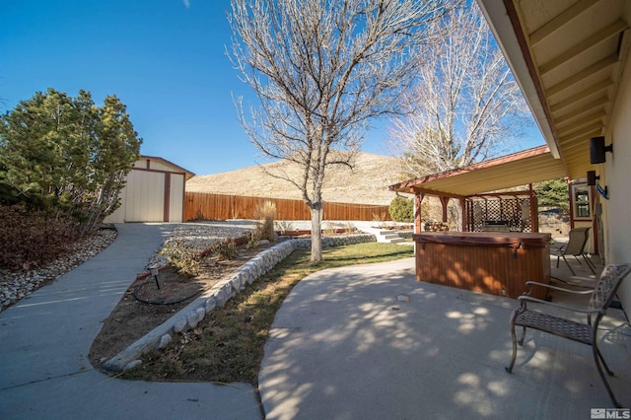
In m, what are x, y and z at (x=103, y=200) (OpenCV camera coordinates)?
(-6.37, -0.28, 8.07)

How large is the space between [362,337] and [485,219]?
11.2 m

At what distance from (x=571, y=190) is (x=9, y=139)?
15.6m

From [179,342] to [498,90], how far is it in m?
12.6

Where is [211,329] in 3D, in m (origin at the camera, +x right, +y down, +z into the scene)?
(-1.19, 1.38, 3.09)

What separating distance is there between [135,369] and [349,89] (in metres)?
7.33

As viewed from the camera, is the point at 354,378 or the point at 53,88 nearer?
the point at 354,378

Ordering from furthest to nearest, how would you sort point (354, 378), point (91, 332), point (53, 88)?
point (53, 88)
point (91, 332)
point (354, 378)

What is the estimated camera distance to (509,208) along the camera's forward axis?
433 inches

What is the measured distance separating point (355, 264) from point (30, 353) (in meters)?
5.80

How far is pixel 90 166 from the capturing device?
7.12 meters

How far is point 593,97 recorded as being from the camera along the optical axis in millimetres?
3398

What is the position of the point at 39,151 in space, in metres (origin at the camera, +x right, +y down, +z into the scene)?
(-5.81, -1.24, 5.68)

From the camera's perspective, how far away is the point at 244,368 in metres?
2.36

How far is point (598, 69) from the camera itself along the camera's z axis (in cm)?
277

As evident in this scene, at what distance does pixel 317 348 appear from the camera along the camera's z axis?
8.68ft

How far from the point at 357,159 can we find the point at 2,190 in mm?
8294

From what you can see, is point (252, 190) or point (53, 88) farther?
point (252, 190)

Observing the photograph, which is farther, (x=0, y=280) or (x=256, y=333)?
(x=0, y=280)

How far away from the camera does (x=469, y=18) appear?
33.3 feet

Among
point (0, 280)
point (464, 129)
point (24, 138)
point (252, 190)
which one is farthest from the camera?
point (252, 190)

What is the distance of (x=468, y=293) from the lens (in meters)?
4.26

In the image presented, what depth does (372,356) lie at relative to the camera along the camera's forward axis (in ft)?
8.04
